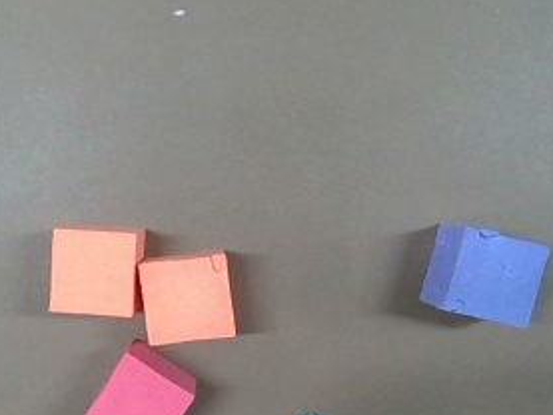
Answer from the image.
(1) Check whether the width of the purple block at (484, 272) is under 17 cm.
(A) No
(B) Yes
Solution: B
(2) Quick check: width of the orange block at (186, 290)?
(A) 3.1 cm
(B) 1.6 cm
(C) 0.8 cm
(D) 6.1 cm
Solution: D
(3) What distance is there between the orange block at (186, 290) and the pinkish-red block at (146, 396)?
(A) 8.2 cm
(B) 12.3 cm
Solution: A
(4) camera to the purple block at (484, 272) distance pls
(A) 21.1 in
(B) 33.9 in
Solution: A
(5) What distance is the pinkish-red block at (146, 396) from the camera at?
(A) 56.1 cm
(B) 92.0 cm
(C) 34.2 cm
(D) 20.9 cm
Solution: A
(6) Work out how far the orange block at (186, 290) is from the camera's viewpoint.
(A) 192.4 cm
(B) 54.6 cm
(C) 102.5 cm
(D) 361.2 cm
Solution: B
